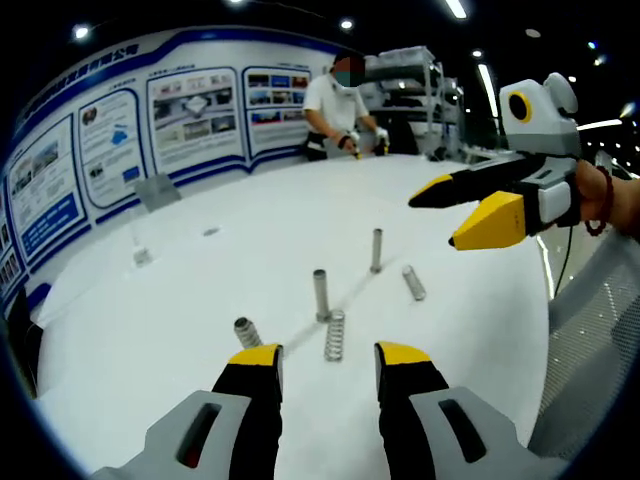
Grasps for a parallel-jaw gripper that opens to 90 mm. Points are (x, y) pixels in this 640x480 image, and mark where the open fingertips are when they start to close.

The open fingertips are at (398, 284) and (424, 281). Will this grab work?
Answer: Yes

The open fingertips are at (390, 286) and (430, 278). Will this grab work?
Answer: Yes

